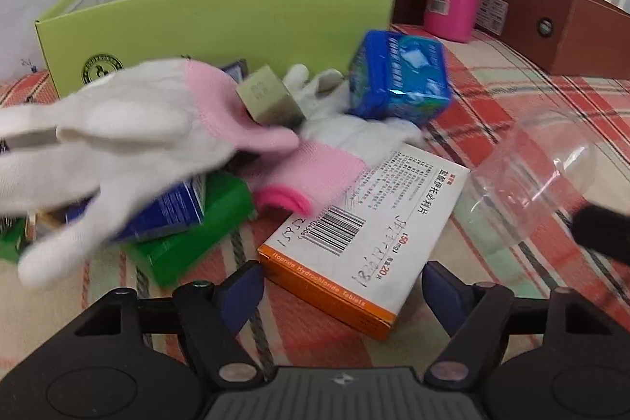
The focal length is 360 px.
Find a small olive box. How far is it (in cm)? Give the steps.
Position in the image: (268, 95)
Edge pixels: (251, 117), (288, 91)
Apparent size = sqrt((288 - 251)**2 + (117 - 91)**2) = 45 px
Actual size ~ 2.4 cm
Depth = focal length * actual size / apparent size = 360 * 2.4 / 45 = 19.2 cm
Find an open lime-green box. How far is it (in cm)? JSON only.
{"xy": [217, 18], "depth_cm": 22.7}
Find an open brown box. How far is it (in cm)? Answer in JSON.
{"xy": [570, 27], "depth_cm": 33.6}
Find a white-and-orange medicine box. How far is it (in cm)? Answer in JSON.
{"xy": [367, 235], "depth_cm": 16.5}
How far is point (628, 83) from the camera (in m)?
0.451
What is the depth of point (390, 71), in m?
0.218
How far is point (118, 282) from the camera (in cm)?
14.6
